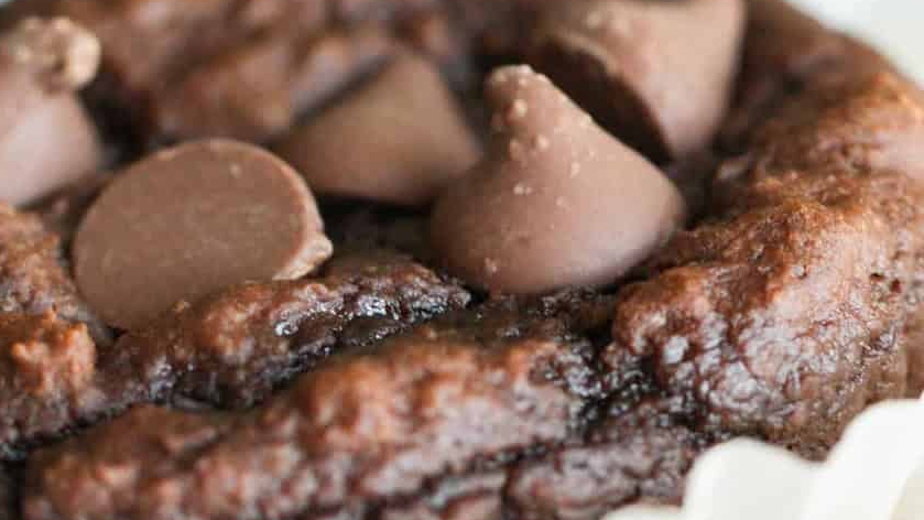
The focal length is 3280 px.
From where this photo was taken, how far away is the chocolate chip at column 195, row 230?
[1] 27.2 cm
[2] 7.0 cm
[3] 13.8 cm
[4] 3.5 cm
3
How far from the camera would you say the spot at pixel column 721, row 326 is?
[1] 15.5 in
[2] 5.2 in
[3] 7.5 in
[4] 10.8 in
2
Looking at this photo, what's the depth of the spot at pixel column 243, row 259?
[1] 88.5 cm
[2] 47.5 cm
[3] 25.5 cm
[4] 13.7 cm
4
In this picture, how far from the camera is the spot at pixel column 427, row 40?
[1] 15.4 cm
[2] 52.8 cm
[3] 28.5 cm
1
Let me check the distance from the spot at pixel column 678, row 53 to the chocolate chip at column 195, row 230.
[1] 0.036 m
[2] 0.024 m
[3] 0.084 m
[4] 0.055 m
2
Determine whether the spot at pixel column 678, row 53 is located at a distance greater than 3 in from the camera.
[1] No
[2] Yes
2
